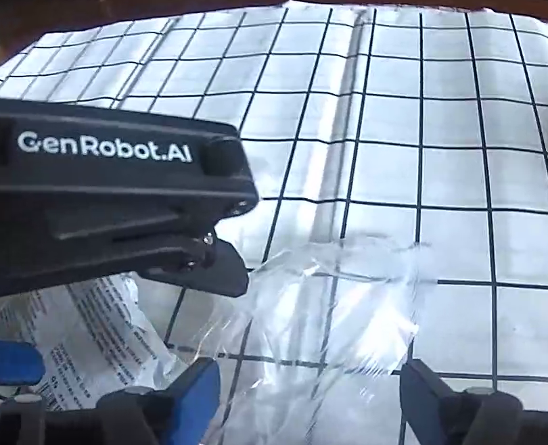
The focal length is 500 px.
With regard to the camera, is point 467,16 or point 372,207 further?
point 467,16

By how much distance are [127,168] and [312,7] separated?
377 millimetres

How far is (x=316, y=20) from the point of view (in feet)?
1.316

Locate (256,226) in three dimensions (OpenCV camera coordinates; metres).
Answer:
(-0.009, 0.002, 0.275)

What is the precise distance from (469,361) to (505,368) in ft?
0.055

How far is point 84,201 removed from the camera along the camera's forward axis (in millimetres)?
89

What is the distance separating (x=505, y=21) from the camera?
36.5cm

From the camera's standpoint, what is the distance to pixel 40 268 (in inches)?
3.86

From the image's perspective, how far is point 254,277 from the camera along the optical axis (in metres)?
0.255

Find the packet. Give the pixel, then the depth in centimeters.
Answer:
(101, 333), 20.6 centimeters

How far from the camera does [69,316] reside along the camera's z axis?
217mm

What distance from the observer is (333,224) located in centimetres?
26.7

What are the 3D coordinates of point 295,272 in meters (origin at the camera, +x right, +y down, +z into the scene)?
(0.011, 0.025, 0.252)

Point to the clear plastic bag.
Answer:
(331, 312)

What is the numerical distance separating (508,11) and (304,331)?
1.377 metres

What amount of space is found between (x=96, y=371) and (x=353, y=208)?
0.156 metres

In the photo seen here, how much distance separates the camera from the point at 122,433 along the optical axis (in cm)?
7.6

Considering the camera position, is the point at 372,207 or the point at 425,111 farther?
the point at 425,111

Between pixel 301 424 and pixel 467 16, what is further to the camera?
pixel 467 16
